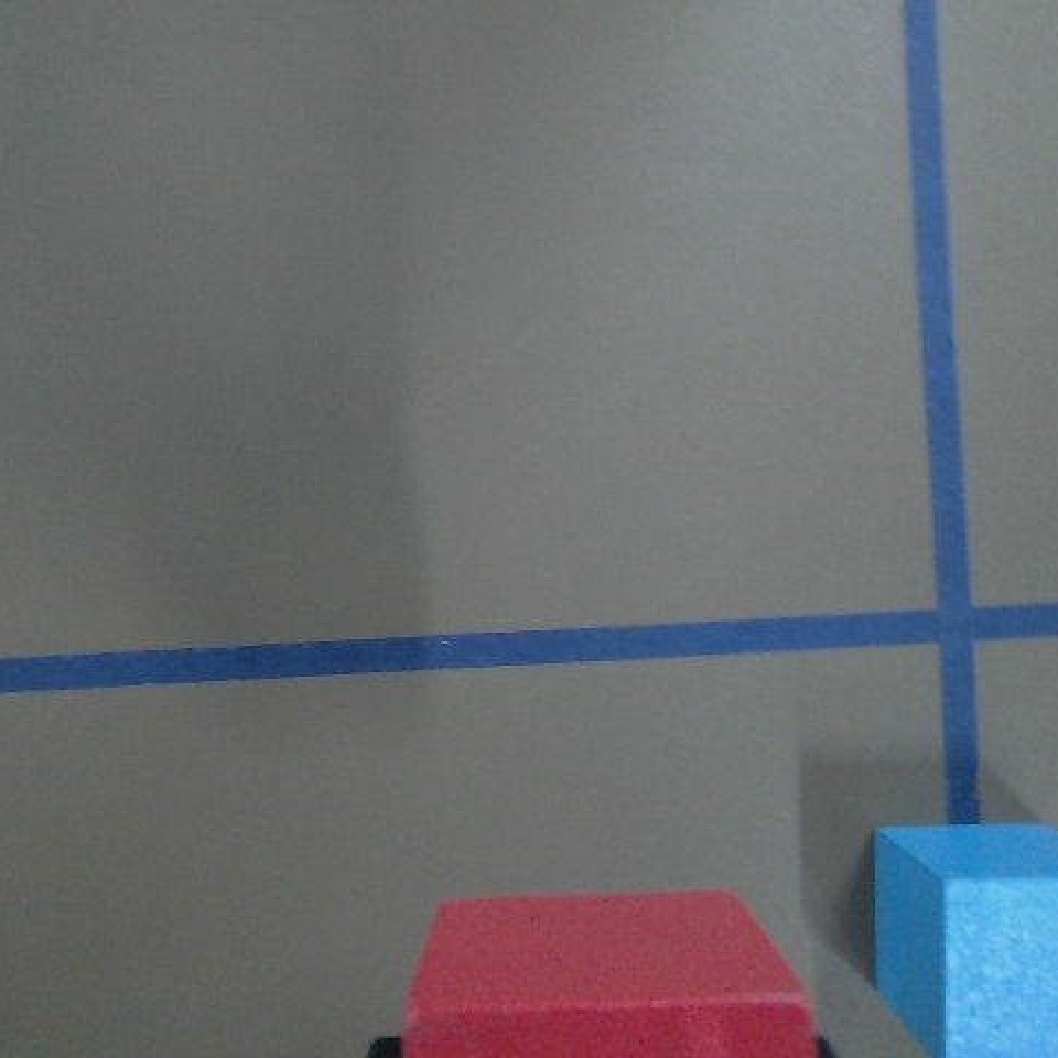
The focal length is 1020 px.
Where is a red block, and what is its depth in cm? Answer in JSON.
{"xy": [651, 975], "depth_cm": 13.5}
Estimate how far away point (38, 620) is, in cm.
29.3
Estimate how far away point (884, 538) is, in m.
0.296
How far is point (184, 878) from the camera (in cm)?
29.3
